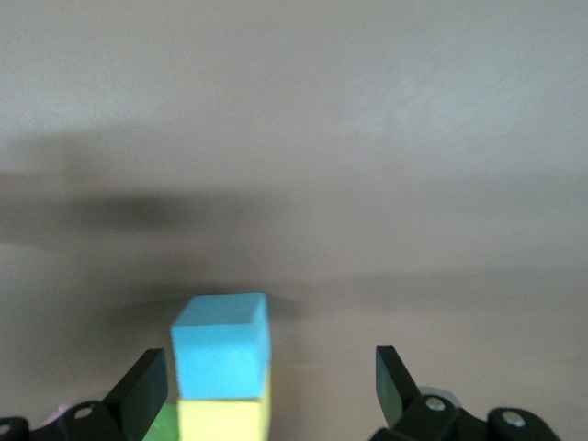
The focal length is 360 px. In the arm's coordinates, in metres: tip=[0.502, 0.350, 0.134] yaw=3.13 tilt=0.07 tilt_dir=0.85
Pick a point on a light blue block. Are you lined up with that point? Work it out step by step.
Light blue block: pixel (221, 342)
Going straight down, the gripper lands at: (289, 264)
Offset right in the picture ~ -0.045 m
Offset up in the picture ~ -0.037 m
Picture right, in the arm's axes = (cos(yaw), sin(yaw)) = (cos(3.13), sin(3.13)) = (-1.000, 0.012)
Picture up, in the arm's axes = (-sin(yaw), cos(yaw)) = (-0.012, -1.000)
Move = offset right * picture right + offset up * picture up = -0.045 * (-1.000, 0.012) + (-0.037) * (-0.012, -1.000) = (0.045, 0.036) m
Target = tip + move = (0.502, 0.350) + (0.045, 0.036) = (0.547, 0.386) m
Distance to move = sqrt(0.045**2 + 0.036**2) = 0.058 m
Lined up (within 0.02 m)? 0.058 >= 0.02, so no
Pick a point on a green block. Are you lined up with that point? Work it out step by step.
Green block: pixel (163, 427)
Going straight down, the gripper lands at: (289, 264)
Offset right in the picture ~ -0.104 m
Offset up in the picture ~ -0.128 m
Picture right, in the arm's axes = (cos(yaw), sin(yaw)) = (cos(3.13), sin(3.13)) = (-1.000, 0.012)
Picture up, in the arm's axes = (-sin(yaw), cos(yaw)) = (-0.012, -1.000)
Move = offset right * picture right + offset up * picture up = -0.104 * (-1.000, 0.012) + (-0.128) * (-0.012, -1.000) = (0.106, 0.127) m
Target = tip + move = (0.502, 0.350) + (0.106, 0.127) = (0.608, 0.477) m
Distance to move = sqrt(0.106**2 + 0.127**2) = 0.165 m
Lined up (within 0.02 m)? 0.165 >= 0.02, so no
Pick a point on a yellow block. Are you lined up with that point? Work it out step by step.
Yellow block: pixel (207, 420)
Going straight down, the gripper lands at: (289, 264)
Offset right in the picture ~ -0.058 m
Offset up in the picture ~ -0.097 m
Picture right, in the arm's axes = (cos(yaw), sin(yaw)) = (cos(3.13), sin(3.13)) = (-1.000, 0.012)
Picture up, in the arm's axes = (-sin(yaw), cos(yaw)) = (-0.012, -1.000)
Move = offset right * picture right + offset up * picture up = -0.058 * (-1.000, 0.012) + (-0.097) * (-0.012, -1.000) = (0.059, 0.096) m
Target = tip + move = (0.502, 0.350) + (0.059, 0.096) = (0.561, 0.446) m
Distance to move = sqrt(0.059**2 + 0.096**2) = 0.113 m
Lined up (within 0.02 m)? 0.113 >= 0.02, so no
